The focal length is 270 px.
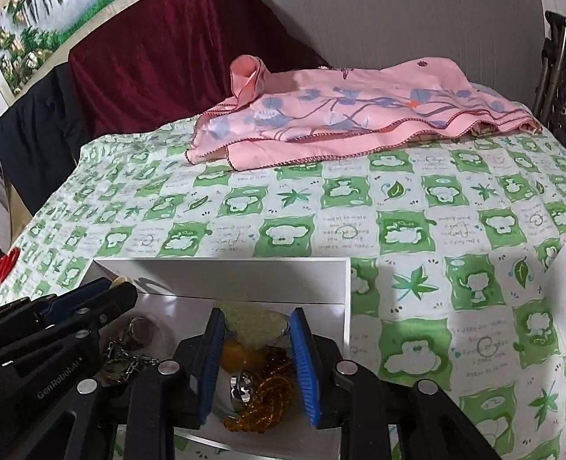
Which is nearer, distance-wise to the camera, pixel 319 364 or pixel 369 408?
pixel 369 408

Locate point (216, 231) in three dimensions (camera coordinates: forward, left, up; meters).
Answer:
(0.232, 0.058, -0.001)

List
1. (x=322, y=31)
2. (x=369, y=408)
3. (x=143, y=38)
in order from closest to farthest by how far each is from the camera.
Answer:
(x=369, y=408) → (x=143, y=38) → (x=322, y=31)

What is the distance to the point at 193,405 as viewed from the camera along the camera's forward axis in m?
0.060

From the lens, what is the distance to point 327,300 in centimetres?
15.5

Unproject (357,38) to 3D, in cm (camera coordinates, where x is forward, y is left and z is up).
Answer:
(48.9, -18.1, 43.6)

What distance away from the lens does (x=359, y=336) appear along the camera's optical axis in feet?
0.466

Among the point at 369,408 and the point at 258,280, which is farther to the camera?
the point at 258,280

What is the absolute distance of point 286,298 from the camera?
0.159 m

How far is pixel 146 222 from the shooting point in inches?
10.28

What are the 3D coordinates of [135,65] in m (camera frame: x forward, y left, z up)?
(0.412, 0.282, 0.339)

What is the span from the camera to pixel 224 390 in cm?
12.5

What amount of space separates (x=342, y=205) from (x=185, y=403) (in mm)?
190

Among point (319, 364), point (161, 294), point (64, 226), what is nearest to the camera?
point (319, 364)

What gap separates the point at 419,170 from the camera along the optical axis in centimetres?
23.5

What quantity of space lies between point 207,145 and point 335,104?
0.177 metres

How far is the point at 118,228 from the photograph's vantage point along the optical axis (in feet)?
0.875

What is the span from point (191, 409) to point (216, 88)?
1.580ft

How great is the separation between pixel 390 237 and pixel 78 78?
27.75 inches

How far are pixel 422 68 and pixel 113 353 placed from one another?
2.164ft

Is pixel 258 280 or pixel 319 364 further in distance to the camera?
pixel 258 280

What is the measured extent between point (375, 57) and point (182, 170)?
51.3 cm

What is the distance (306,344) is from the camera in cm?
9.2
